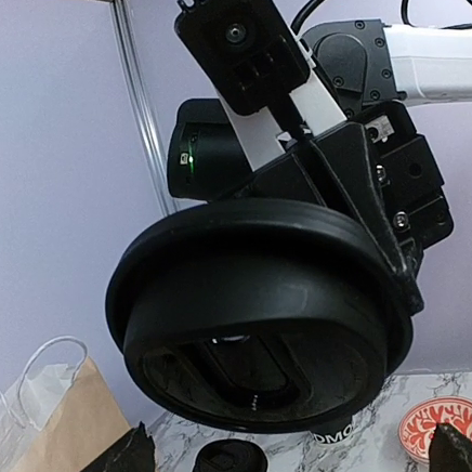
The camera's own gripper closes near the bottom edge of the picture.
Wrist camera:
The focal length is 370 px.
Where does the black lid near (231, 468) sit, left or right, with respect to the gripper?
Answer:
left
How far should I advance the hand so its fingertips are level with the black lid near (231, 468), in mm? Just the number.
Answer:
160
